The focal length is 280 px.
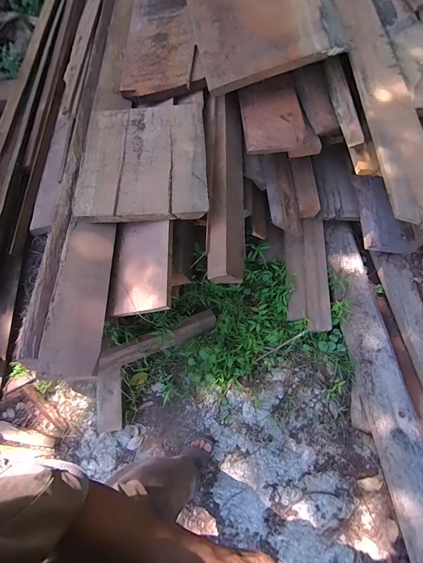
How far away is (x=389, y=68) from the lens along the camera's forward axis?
3.542 feet

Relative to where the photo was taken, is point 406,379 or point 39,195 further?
point 39,195

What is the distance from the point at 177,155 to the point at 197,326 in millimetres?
748

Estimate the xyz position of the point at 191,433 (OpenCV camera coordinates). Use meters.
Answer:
(-0.084, 0.641, 1.184)

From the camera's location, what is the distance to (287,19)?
3.737 ft

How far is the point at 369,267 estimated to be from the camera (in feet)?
4.734

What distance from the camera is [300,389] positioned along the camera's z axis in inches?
49.80

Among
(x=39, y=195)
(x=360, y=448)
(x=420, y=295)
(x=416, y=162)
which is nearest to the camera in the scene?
(x=416, y=162)

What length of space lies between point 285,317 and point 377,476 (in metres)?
0.730

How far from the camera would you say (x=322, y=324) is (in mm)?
1273

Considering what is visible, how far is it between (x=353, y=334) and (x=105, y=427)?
1133 mm

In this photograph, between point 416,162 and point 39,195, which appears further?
point 39,195

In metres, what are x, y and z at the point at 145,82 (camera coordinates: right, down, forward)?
(-0.300, -0.907, 1.286)

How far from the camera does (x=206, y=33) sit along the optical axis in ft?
4.142

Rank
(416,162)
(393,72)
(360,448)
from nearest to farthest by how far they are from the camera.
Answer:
(416,162)
(393,72)
(360,448)

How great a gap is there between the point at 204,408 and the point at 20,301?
1.040m

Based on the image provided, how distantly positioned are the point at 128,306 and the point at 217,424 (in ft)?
2.183

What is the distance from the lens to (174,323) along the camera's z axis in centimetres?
128.8

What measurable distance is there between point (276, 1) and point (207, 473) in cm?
200.2

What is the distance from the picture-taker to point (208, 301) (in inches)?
55.13

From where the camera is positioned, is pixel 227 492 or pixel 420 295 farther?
pixel 420 295

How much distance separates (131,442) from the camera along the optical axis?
1183mm

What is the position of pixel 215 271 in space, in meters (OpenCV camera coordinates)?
(0.014, -0.035, 0.959)
